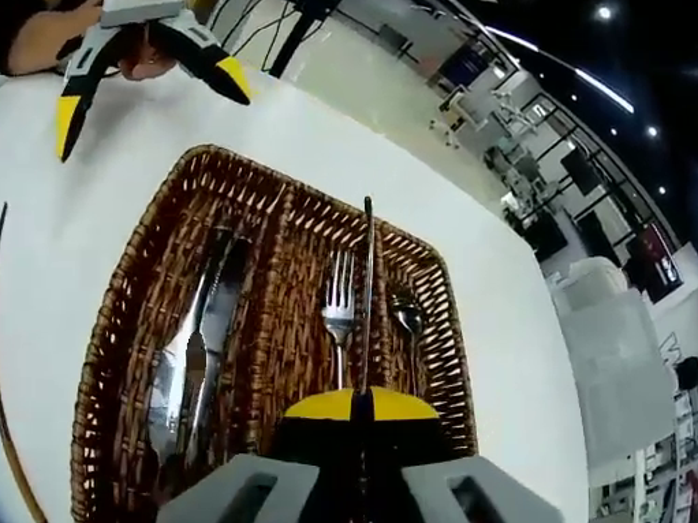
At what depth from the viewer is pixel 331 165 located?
1.153 feet

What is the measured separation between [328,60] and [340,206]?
12.313 feet

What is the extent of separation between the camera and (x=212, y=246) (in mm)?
198

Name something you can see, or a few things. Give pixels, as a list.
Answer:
- thin utensil (369,269)

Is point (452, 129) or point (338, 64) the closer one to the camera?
point (338, 64)

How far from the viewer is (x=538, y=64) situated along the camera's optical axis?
3804 millimetres

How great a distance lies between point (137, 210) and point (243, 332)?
12.9cm

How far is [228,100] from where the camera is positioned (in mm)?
309

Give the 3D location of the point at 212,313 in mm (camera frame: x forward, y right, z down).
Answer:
(174, -90, 34)

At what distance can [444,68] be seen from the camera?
15.273 feet

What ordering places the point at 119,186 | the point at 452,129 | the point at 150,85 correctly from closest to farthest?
1. the point at 119,186
2. the point at 150,85
3. the point at 452,129

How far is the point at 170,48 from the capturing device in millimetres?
164

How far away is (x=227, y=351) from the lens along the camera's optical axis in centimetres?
16.6

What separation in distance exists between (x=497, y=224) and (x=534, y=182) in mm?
4756

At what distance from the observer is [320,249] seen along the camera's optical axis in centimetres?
25.6

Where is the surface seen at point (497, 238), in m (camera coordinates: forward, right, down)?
(0.574, 0.325, -0.051)

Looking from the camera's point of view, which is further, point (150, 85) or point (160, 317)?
point (150, 85)

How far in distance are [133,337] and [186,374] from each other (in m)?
0.04
